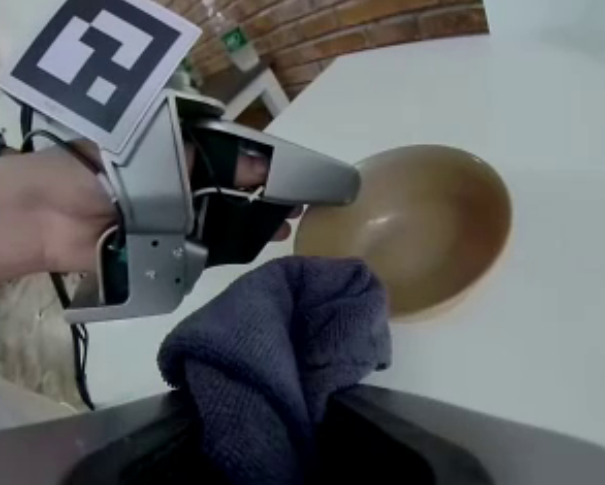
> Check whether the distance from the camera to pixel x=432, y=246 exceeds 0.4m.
no
